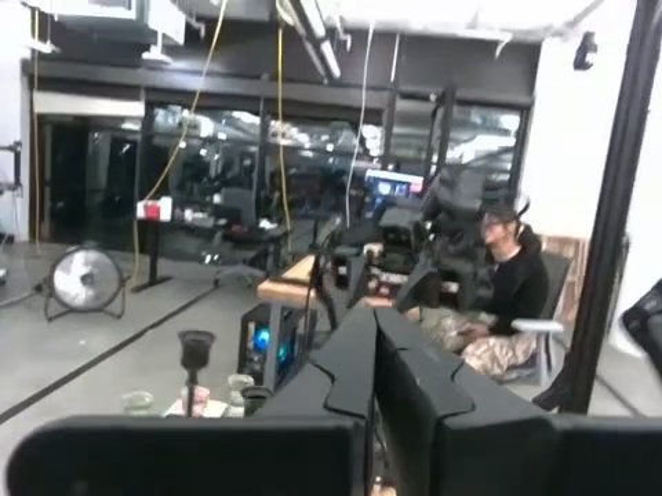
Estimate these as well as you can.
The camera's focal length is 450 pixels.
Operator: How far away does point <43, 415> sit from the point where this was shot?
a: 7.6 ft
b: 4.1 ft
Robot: a: 7.6 ft
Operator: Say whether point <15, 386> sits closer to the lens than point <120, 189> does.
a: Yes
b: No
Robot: a: Yes
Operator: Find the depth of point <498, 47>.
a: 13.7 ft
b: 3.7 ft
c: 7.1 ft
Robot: a: 13.7 ft
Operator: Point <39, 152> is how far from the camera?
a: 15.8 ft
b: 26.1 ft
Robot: a: 15.8 ft
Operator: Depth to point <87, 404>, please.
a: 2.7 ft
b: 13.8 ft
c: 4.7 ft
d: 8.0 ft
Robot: d: 8.0 ft
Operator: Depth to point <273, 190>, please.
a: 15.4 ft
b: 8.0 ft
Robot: a: 15.4 ft
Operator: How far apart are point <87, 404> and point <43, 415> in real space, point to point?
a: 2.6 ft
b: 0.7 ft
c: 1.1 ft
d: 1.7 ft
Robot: b: 0.7 ft
